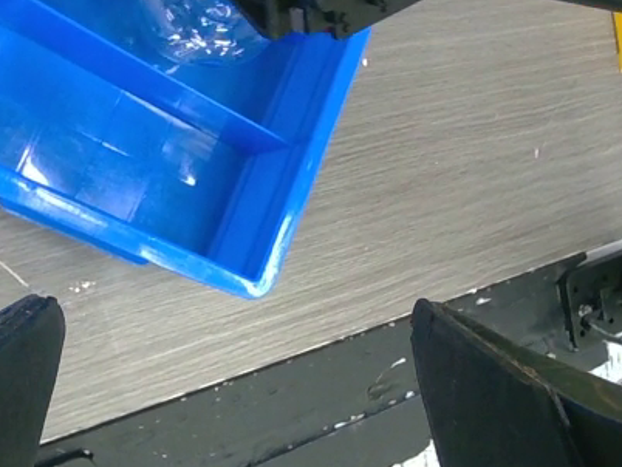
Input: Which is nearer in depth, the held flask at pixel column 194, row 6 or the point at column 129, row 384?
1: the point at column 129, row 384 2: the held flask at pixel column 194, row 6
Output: 2
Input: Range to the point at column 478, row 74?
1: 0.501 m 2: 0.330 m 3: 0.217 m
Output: 1
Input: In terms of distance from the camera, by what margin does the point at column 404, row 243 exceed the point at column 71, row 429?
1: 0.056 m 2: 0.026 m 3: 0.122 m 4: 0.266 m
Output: 3
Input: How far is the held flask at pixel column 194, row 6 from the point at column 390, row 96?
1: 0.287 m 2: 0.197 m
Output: 2
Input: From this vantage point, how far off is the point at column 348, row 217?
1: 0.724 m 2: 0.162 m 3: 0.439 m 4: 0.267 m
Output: 3
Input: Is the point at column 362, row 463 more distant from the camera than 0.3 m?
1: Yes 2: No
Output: 1
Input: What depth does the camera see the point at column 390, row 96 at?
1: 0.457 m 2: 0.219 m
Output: 1
